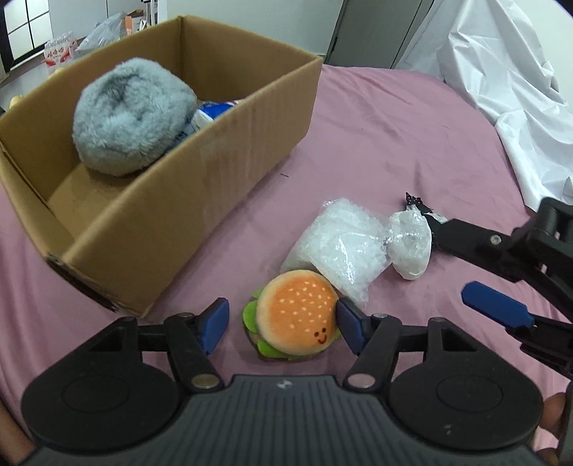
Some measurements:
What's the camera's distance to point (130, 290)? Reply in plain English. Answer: It's about 0.106 metres away.
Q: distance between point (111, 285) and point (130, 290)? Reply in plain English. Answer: Approximately 0.015 metres.
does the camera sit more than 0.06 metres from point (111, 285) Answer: yes
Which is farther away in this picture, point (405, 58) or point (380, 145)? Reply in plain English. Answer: Looks like point (405, 58).
